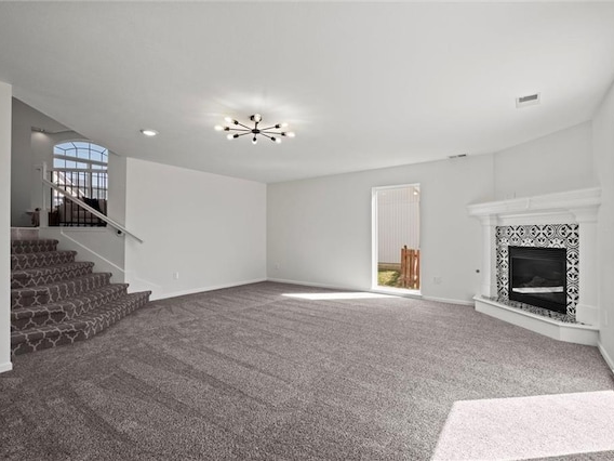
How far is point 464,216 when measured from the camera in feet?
16.8

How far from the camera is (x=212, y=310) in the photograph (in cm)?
471

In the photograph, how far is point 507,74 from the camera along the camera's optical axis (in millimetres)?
2458

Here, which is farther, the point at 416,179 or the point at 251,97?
the point at 416,179

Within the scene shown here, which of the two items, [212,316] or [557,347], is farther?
[212,316]

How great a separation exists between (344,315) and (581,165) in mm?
3601

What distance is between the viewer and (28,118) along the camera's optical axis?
6.50 meters

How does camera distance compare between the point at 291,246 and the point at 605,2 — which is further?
the point at 291,246

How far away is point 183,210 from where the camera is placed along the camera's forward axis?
5908mm

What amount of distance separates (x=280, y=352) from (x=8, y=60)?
3.35m

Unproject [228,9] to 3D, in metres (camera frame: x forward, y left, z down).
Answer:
(1.73, 0.46, -1.29)

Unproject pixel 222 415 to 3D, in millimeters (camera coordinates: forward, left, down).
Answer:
(1984, 568, 1235)

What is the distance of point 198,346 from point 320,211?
4.35m

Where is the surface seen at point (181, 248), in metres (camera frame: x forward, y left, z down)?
(5.87, 2.49, 0.35)

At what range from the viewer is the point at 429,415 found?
1.98m

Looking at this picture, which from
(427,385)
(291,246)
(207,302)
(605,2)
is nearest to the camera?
(605,2)

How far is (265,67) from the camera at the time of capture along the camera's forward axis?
2.35 m

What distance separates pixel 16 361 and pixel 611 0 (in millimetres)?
5314

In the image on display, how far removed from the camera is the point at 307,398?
7.16 feet

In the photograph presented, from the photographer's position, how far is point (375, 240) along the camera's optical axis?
6.17m

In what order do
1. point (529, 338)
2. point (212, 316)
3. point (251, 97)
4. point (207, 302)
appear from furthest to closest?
point (207, 302) > point (212, 316) > point (529, 338) > point (251, 97)

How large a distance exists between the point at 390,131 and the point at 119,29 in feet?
9.90

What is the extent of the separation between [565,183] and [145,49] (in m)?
4.88
